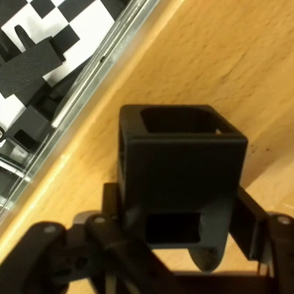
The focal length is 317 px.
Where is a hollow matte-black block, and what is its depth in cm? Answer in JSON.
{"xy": [184, 173], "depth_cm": 12.0}
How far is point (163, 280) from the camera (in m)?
0.083
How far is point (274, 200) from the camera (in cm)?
18.1
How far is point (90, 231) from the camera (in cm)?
11.7
